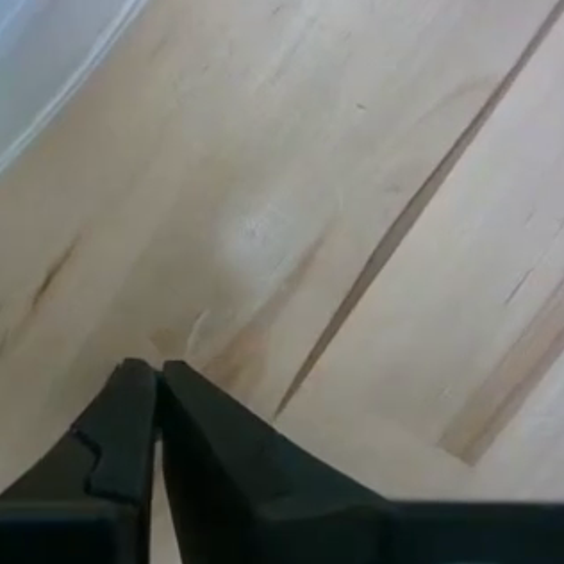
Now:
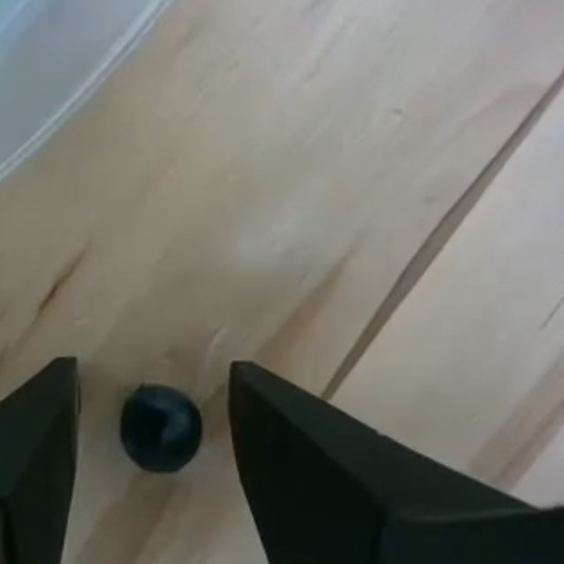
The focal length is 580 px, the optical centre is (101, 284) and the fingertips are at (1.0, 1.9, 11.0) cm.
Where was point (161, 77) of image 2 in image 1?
[138, 83]
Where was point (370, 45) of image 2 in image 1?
[332, 45]
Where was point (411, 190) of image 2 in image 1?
[376, 179]
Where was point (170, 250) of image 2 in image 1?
[154, 241]
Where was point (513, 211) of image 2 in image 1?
[473, 197]
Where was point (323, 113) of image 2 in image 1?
[291, 110]
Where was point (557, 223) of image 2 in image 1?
[516, 207]
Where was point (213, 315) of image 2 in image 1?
[195, 300]
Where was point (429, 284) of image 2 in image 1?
[394, 267]
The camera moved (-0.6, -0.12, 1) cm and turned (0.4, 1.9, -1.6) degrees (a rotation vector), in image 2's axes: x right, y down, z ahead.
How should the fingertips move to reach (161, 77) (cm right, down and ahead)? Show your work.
In image 1: (138, 83)
Lens distortion: small
With the camera's turn undone = (138, 83) rotated by (-0.4, -1.9, 1.6) degrees = (124, 89)
Disparity in x = 124 - 161 = -37 px
Pixels from centre = 124 - 101 = 23 px
Depth = (focal length · move right - pixels from centre · move ahead) / disparity = (580 · (-0.6) - 23 · 1) / (-37) = (-348 - 23) / (-37) = -371 / (-37) = 10.0 cm
Right of the camera = (x - centre x) · depth / focal length = (161 - 101) · 10.0 / 580 = 1.0 cm
Down from the camera = (y - centre y) · depth / focal length = (77 - 284) · 10.0 / 580 = -3.6 cm
Offset = (right, down, depth) - fingertips = (1.0, -3.6, 10.0) - (1.0, 1.9, 11.0) = (0.0, -5.5, -1.0) cm
Between the fingers? no
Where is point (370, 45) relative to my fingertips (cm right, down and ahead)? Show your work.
In image 1: (332, 45)
Lens distortion: small
With the camera's turn undone = (332, 45) rotated by (-0.4, -1.9, 1.6) degrees = (316, 59)
Disparity in x = 316 - 370 = -54 px
Pixels from centre = 316 - 101 = 215 px
Depth = (focal length · move right - pixels from centre · move ahead) / disparity = (580 · (-0.6) - 215 · 1) / (-54) = (-348 - 215) / (-54) = -563 / (-54) = 10.4 cm
Right of the camera = (x - centre x) · depth / focal length = (370 - 101) · 10.4 / 580 = 4.8 cm
Down from the camera = (y - centre y) · depth / focal length = (45 - 284) · 10.4 / 580 = -4.3 cm
Offset = (right, down, depth) - fingertips = (4.8, -4.3, 10.4) - (1.0, 1.9, 11.0) = (3.8, -6.2, -0.6) cm
Between the fingers? no
